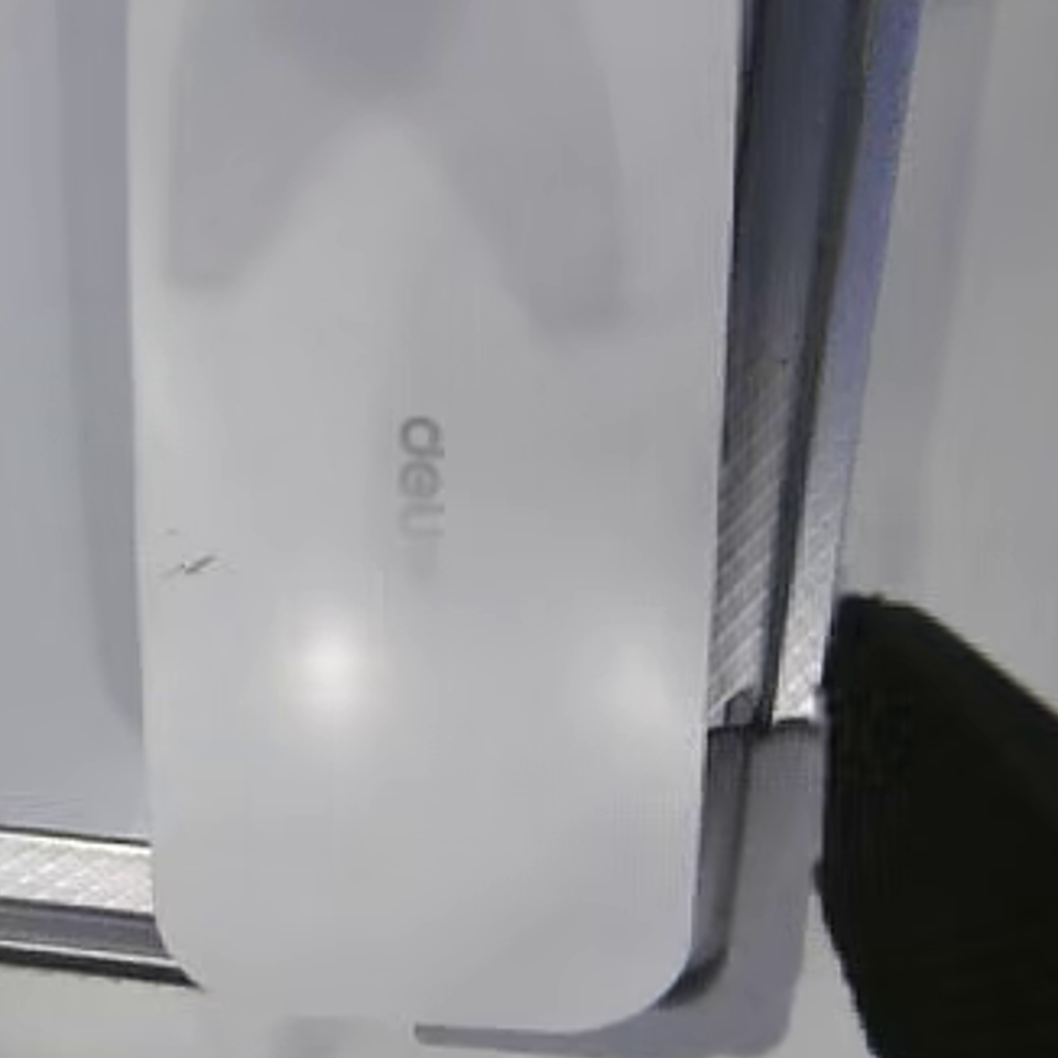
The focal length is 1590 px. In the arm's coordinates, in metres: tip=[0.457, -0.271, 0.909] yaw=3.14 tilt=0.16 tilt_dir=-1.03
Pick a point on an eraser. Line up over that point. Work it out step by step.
Eraser: at (426, 430)
Going straight down, the gripper lands at: (417, 451)
Offset right in the image ≈ 0.001 m
Offset up in the image ≈ 0.003 m
Image right, in the arm's axes = (cos(yaw), sin(yaw)) = (cos(3.14), sin(3.14)) = (-1.000, 0.002)
Image up, in the arm's axes = (-sin(yaw), cos(yaw)) = (-0.002, -1.000)
Move = offset right · image right + offset up · image up = 0.001 · (-1.000, 0.002) + 0.003 · (-0.002, -1.000) = (-0.001, -0.003) m
Target = tip + move = (0.457, -0.271) + (-0.001, -0.003) = (0.456, -0.274) m
Length of the move = √((-0.001)² + (-0.003)²) = 0.003 m
Lined up before moving (within 0.02 m)? 0.003 < 0.02, so yes
